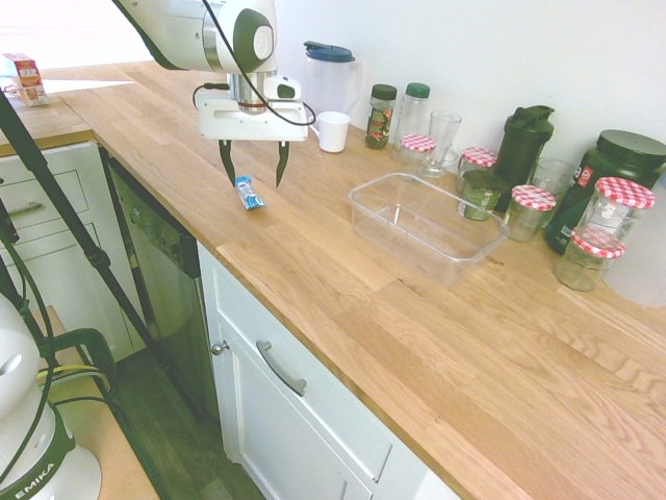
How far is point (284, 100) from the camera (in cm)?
71.3
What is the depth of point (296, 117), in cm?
74.2
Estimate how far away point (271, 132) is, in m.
0.754
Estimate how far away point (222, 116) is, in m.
0.732
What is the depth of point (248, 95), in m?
0.690
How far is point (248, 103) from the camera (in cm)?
71.2
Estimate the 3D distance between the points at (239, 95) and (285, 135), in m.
0.109
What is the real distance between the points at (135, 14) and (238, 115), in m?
0.232
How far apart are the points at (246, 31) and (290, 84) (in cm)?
15.3
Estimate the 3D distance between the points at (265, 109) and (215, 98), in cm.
8.8
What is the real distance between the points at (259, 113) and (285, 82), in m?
0.072
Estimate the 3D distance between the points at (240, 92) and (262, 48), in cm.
10.3
